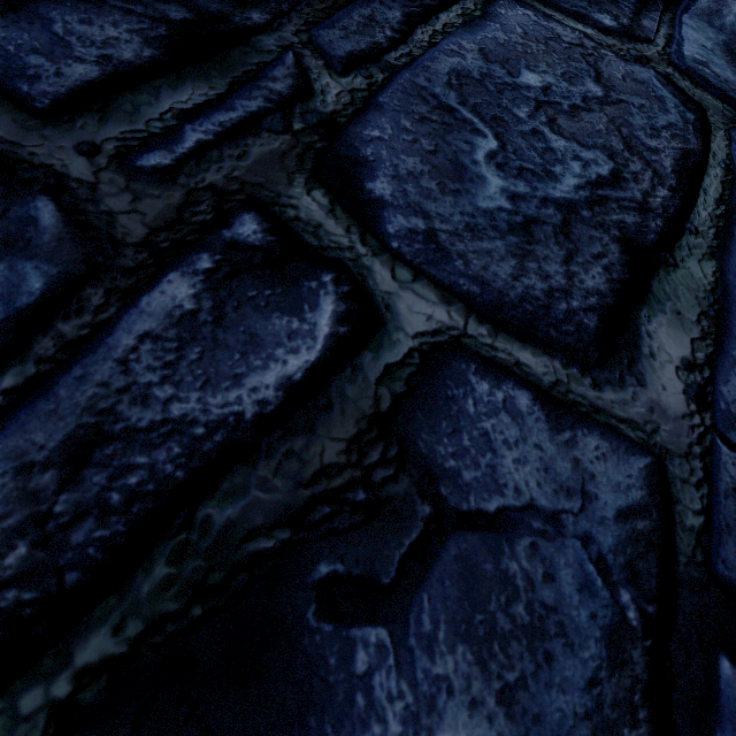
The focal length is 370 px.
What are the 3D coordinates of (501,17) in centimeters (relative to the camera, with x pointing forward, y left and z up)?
(110, -40, 104)

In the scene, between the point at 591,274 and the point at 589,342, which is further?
the point at 591,274

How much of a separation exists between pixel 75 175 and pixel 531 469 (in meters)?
0.76

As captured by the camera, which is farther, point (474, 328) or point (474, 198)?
point (474, 198)

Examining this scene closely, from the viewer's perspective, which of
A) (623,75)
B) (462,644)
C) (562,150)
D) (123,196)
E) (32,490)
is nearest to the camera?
(32,490)

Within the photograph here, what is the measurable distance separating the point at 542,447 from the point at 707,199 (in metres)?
0.92

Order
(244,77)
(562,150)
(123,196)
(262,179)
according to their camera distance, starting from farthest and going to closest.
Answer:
1. (562,150)
2. (244,77)
3. (262,179)
4. (123,196)

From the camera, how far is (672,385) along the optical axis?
632 mm

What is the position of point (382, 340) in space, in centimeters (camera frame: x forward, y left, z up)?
(53, -2, 4)

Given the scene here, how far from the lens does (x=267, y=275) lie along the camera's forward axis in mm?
529

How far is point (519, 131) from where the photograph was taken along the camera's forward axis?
0.85 metres

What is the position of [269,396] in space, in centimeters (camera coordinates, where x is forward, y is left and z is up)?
(46, 12, -4)

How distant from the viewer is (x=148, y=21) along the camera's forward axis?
2.30 ft

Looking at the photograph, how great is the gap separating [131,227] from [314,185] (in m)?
0.29

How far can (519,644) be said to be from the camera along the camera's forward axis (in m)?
0.41

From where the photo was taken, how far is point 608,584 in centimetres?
46

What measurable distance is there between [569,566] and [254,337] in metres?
0.49

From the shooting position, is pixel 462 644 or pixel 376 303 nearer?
pixel 462 644

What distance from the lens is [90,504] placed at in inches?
14.5

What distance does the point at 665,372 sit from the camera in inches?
25.3

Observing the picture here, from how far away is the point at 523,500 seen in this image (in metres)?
0.48

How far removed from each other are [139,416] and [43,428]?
9 centimetres

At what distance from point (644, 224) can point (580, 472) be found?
2.09 ft
